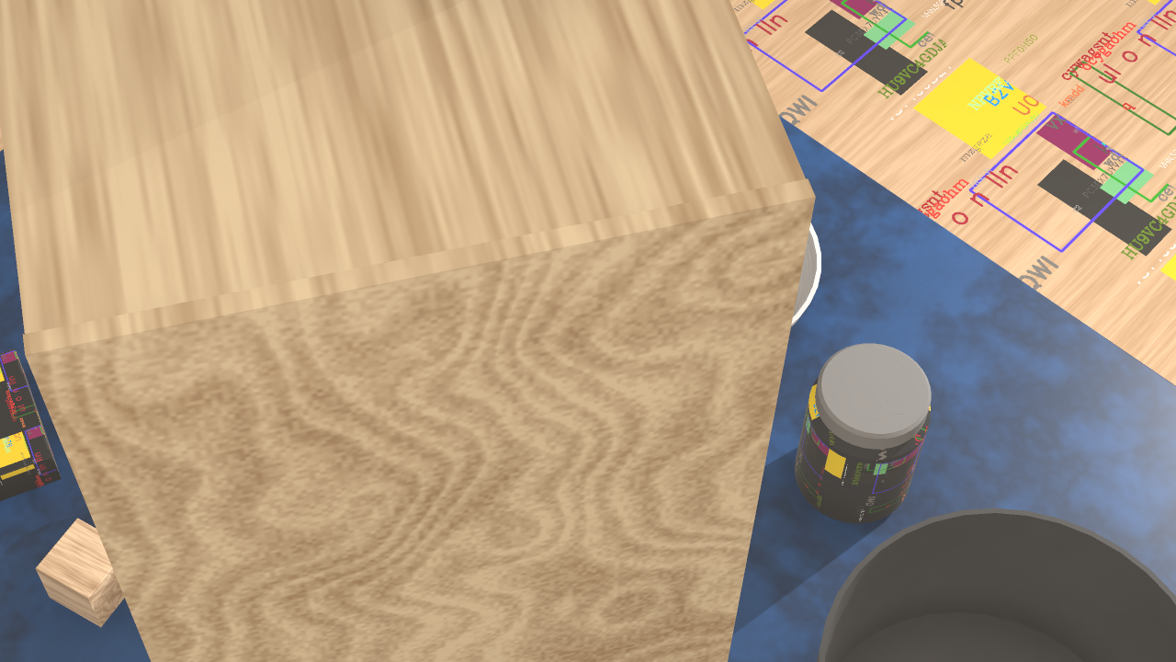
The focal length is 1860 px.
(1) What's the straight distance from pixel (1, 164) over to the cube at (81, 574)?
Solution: Roughly 13.6 inches
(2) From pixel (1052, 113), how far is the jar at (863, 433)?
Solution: Roughly 52.3 inches
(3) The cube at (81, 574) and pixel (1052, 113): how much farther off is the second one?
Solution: Roughly 47.7 inches
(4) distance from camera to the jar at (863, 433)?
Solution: Roughly 40.4 inches
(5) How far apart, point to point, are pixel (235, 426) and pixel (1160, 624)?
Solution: Roughly 22.4 inches
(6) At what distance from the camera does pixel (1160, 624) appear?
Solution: Roughly 38.2 inches
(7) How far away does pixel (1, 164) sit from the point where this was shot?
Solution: Roughly 49.2 inches
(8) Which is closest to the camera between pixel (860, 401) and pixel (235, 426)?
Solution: Pixel (235, 426)
